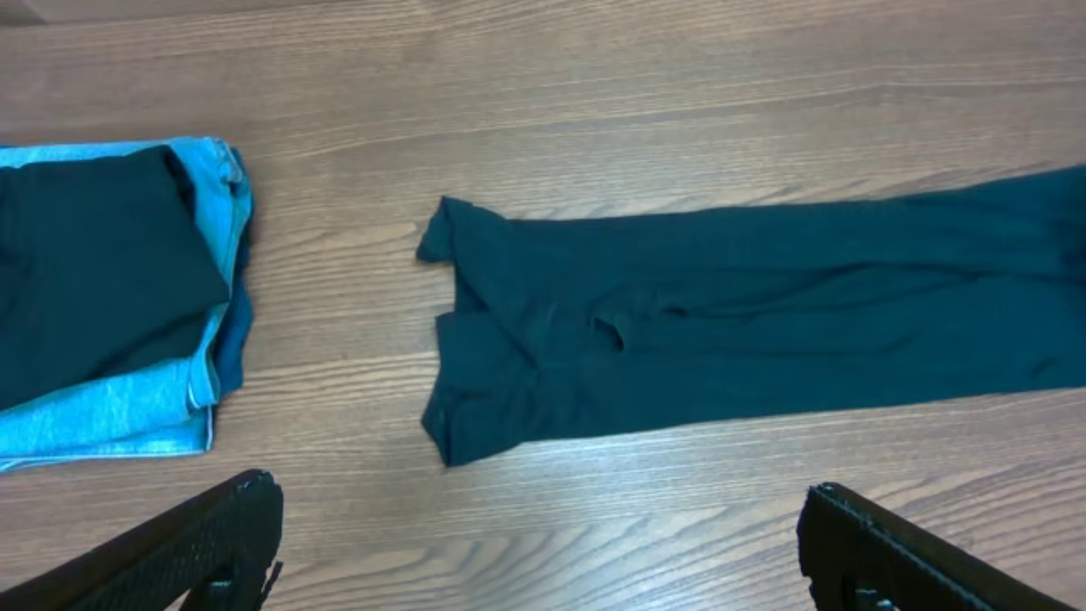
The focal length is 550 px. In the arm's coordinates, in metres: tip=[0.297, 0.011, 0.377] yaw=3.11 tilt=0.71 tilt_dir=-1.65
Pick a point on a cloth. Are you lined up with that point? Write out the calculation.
Cloth: pixel (133, 414)
Going straight down, the gripper lands at: (520, 459)
Gap right in the picture ≈ -0.289 m
Gap up in the picture ≈ 0.028 m
Picture right, in the arm's axes = (cos(yaw), sin(yaw)) = (cos(3.11), sin(3.11)) = (-1.000, 0.032)
Picture up, in the arm's axes = (-sin(yaw), cos(yaw)) = (-0.032, -1.000)
Move = gap right × picture right + gap up × picture up = -0.289 × (-1.000, 0.032) + 0.028 × (-0.032, -1.000) = (0.288, -0.037) m
Target = tip + move = (0.297, 0.011) + (0.288, -0.037) = (0.585, -0.026) m
Length of the move = √(0.288² + (-0.037)²) = 0.290 m
Lined up (within 0.02 m)? 0.290 ≥ 0.02, so no
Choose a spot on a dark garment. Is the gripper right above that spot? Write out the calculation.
Dark garment: pixel (111, 280)
Going straight down, the gripper lands at: (520, 459)
Gap right in the picture ≈ -0.289 m
Gap up in the picture ≈ 0.118 m
Picture right, in the arm's axes = (cos(yaw), sin(yaw)) = (cos(3.11), sin(3.11)) = (-1.000, 0.032)
Picture up, in the arm's axes = (-sin(yaw), cos(yaw)) = (-0.032, -1.000)
Move = gap right × picture right + gap up × picture up = -0.289 × (-1.000, 0.032) + 0.118 × (-0.032, -1.000) = (0.285, -0.127) m
Target = tip + move = (0.297, 0.011) + (0.285, -0.127) = (0.582, -0.116) m
Length of the move = √(0.285² + (-0.127)²) = 0.312 m
Lined up (within 0.02 m)? 0.312 ≥ 0.02, so no
